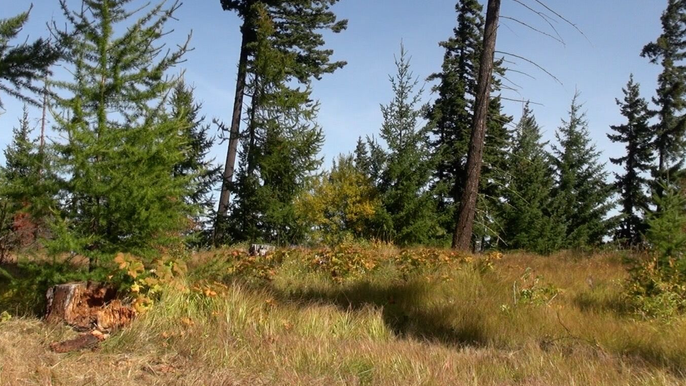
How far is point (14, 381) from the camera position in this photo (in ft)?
13.4

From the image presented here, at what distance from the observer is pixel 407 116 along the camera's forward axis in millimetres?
24336

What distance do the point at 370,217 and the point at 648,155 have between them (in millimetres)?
21124

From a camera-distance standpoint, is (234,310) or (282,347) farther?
(234,310)

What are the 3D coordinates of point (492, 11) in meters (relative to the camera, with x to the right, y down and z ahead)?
(3.30, -4.00, 13.05)

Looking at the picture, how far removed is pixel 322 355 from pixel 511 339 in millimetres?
2365

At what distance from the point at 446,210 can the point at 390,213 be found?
466 centimetres

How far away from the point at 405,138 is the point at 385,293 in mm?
15662

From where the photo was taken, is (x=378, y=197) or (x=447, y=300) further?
(x=378, y=197)

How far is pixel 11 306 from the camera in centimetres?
685

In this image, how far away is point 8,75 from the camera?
7.74 m

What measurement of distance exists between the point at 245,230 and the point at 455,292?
1464 centimetres

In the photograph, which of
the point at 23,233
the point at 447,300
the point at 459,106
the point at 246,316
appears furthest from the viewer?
the point at 459,106

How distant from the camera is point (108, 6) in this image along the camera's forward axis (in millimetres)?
7335

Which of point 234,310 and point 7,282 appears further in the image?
point 7,282

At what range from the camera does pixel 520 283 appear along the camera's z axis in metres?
8.77

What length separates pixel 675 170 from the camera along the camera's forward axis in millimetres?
33711

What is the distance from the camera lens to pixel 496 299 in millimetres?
8233

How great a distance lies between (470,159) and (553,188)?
86.3 ft

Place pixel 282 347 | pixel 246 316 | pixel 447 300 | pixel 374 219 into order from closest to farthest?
pixel 282 347
pixel 246 316
pixel 447 300
pixel 374 219

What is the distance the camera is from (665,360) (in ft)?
18.1

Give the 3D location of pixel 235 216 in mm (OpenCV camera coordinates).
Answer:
(-4121, 900, 22480)

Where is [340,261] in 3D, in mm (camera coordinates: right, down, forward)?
(-41, 1181, 10340)
